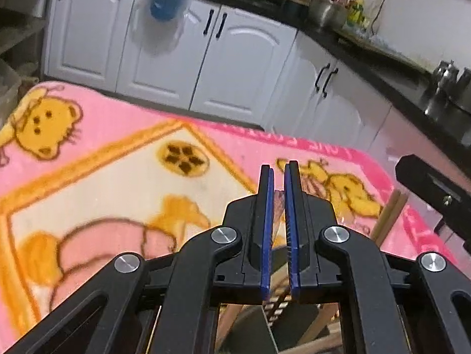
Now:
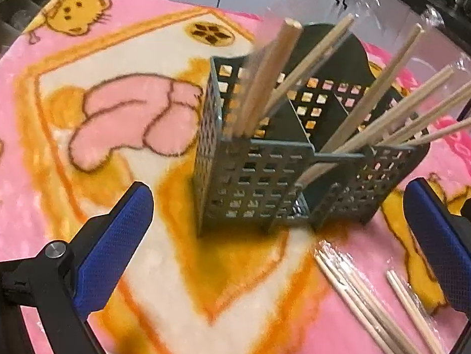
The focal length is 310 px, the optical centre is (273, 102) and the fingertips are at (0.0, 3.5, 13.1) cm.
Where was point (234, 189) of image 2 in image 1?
out of view
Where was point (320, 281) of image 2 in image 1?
out of view
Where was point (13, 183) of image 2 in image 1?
[2, 339]
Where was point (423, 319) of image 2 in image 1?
out of view
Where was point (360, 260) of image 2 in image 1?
out of view
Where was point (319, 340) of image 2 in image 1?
out of view
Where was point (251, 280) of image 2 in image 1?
out of view
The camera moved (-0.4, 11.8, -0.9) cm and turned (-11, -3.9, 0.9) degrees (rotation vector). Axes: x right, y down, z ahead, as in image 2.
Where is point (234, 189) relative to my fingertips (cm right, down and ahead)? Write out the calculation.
In image 1: out of view, so can't triangulate
Estimated depth ~ 20.6 cm
Right of the camera ~ -2.7 cm
Down from the camera ~ 5.9 cm
From the fingertips = (right, down, depth) - fingertips = (-2.7, 5.9, 20.6) - (0.0, 3.5, 13.1) = (-2.7, 2.4, 7.5) cm
Between the fingers? no
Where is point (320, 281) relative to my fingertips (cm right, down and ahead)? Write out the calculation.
In image 1: out of view, so can't triangulate
Estimated depth ~ 22.4 cm
Right of the camera ~ 3.9 cm
Down from the camera ~ 14.9 cm
From the fingertips = (right, down, depth) - fingertips = (3.9, 14.9, 22.4) - (0.0, 3.5, 13.1) = (3.9, 11.4, 9.3) cm
Between the fingers? no
